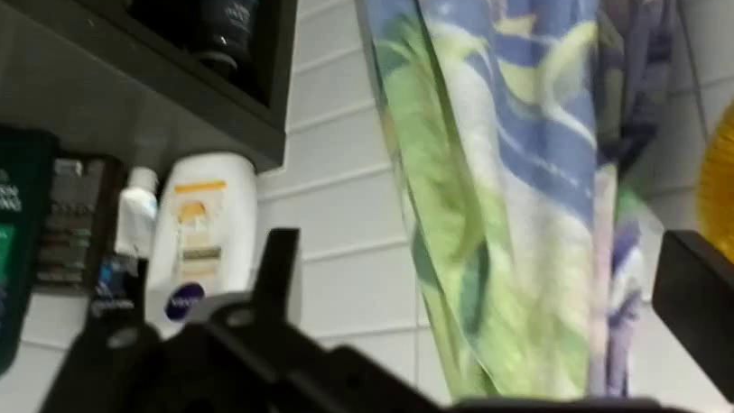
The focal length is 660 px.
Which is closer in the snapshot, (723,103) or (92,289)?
(723,103)

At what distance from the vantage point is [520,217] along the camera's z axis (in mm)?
381

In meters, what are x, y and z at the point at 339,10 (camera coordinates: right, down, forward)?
(-0.031, -0.217, 0.722)

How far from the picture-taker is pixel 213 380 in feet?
0.368

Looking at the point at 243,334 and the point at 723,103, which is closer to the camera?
the point at 243,334

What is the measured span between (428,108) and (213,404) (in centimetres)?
33.5

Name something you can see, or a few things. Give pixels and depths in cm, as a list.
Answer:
- black container (74, 221): 63.7 cm

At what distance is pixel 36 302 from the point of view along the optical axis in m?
0.662

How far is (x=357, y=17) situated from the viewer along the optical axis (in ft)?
2.302

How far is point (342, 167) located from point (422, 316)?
0.581ft

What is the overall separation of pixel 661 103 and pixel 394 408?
40.2cm

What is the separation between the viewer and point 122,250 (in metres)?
0.664

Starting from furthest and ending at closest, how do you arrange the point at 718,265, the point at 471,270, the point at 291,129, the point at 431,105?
1. the point at 291,129
2. the point at 431,105
3. the point at 471,270
4. the point at 718,265

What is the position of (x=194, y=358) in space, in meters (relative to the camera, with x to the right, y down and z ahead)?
(-0.029, 0.025, 0.111)

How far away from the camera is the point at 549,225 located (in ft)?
1.235

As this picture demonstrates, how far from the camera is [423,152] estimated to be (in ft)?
1.361

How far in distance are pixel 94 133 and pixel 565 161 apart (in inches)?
17.73

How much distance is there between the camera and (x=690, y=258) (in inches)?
5.82
